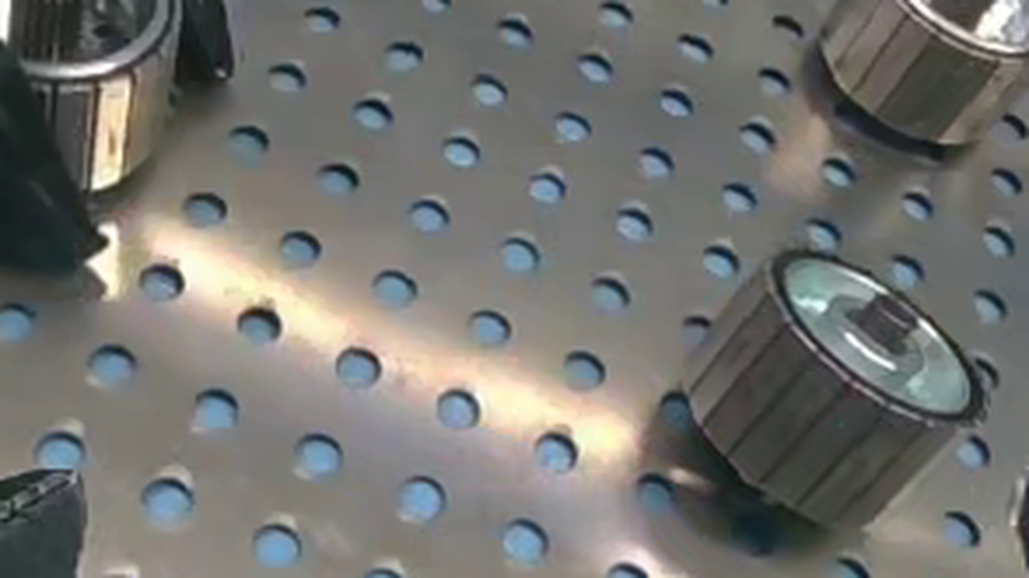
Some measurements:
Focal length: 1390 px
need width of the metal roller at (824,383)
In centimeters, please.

My estimate is 3.7 cm.

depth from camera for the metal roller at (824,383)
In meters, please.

0.194 m.

